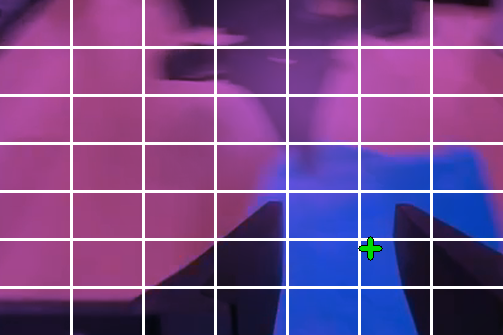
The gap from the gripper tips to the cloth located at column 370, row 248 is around 137mm.
